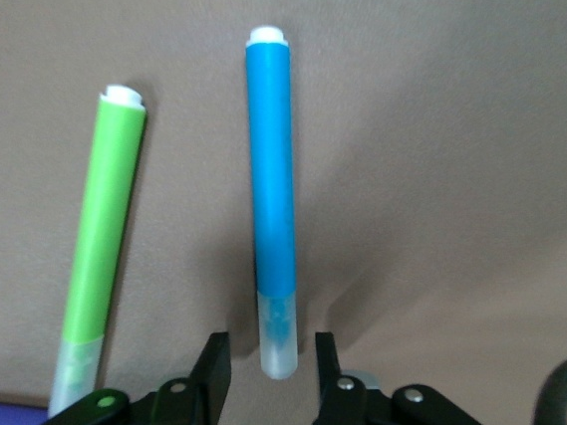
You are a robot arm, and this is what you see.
Q: Estimate depth: point 319,105.
A: 148mm
Q: The blue marker seen at 273,211 and point 457,332: how much farther off is the second one?
A: 29mm
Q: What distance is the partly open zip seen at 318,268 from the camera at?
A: I'd need a view that shows the partly open zip, and this one doesn't.
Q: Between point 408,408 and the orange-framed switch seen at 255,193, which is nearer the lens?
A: I can't answer that: there isn't an orange-framed switch in the photo.
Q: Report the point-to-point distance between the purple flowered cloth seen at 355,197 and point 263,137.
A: This photo doesn't show any purple flowered cloth.
